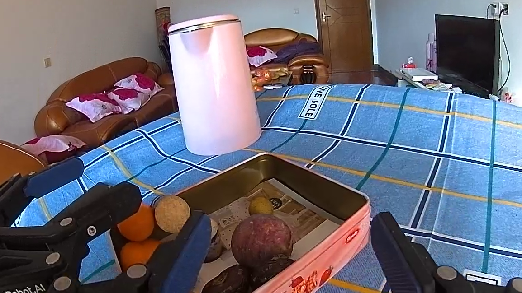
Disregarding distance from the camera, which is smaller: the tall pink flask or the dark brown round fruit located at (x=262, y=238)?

dark brown round fruit

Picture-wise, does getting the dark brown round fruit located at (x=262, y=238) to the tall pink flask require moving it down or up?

up

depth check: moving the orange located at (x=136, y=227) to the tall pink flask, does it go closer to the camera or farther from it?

farther

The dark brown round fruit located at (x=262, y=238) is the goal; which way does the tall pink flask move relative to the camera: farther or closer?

closer

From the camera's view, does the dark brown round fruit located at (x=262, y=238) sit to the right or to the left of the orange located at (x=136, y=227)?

right

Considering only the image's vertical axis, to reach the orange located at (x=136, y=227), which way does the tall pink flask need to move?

down

